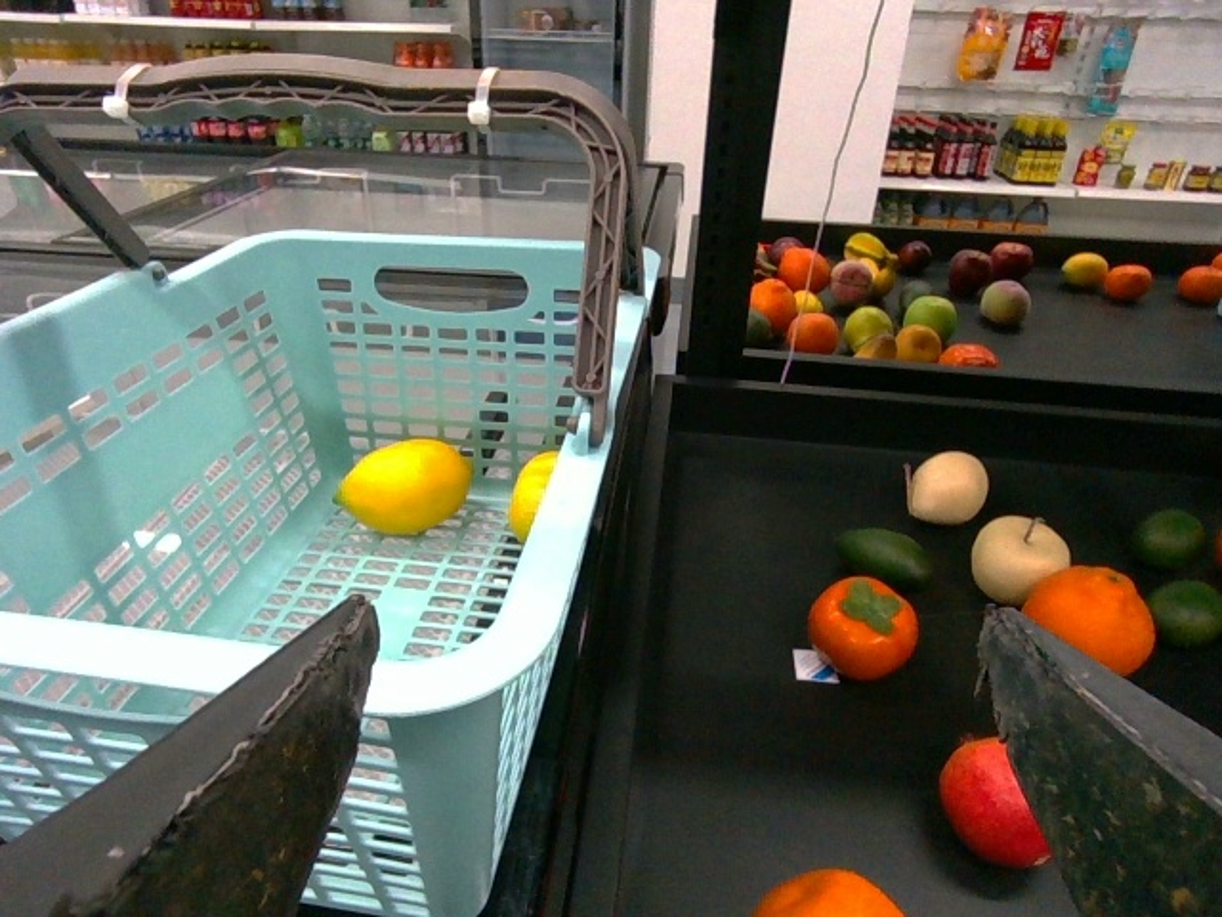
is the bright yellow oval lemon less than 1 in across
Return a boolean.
False
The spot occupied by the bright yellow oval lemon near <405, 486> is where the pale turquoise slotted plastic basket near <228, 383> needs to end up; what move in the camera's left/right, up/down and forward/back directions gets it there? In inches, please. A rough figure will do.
Right 4 in / down 3 in / forward 1 in.
